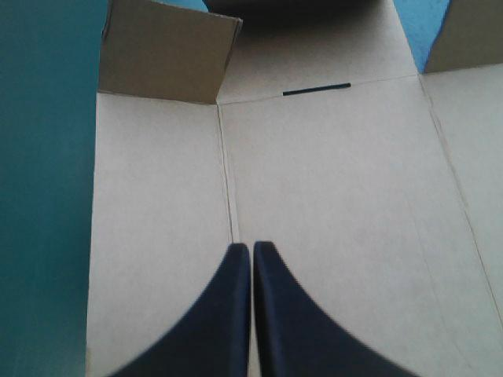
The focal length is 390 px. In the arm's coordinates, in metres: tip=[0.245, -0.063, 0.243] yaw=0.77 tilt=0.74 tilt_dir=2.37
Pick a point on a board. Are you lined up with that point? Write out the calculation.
Board: pixel (338, 196)
Going straight down, the gripper lands at: (260, 302)
Gap right in the image ≈ 0.067 m
Gap up in the image ≈ 0.079 m
Image right, in the arm's axes = (cos(yaw), sin(yaw)) = (cos(0.77), sin(0.77)) = (0.718, 0.696)
Image up, in the arm's axes = (-sin(yaw), cos(yaw)) = (-0.696, 0.718)
Move = gap right × image right + gap up × image up = 0.067 × (0.718, 0.696) + 0.079 × (-0.696, 0.718) = (-0.007, 0.103) m
Target = tip + move = (0.245, -0.063) + (-0.007, 0.103) = (0.238, 0.040) m
Distance to move = √((-0.007)² + 0.103²) = 0.103 m
Lined up (within 0.02 m)? 0.103 ≥ 0.02, so no
